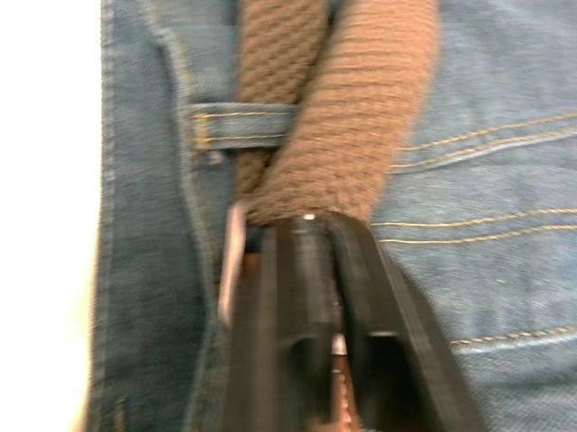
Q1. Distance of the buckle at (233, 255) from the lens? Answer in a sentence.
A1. The camera is separated from the buckle at (233, 255) by 94 millimetres.

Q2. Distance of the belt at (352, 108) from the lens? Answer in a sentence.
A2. The camera is separated from the belt at (352, 108) by 106 millimetres.

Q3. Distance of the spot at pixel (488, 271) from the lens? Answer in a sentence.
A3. The camera is separated from the spot at pixel (488, 271) by 120 millimetres.

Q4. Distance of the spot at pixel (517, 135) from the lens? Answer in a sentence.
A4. The camera is separated from the spot at pixel (517, 135) by 143 millimetres.

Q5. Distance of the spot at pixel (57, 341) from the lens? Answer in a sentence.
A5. The camera is separated from the spot at pixel (57, 341) by 98 millimetres.

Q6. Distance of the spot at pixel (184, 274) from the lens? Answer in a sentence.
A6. The camera is separated from the spot at pixel (184, 274) by 104 millimetres.

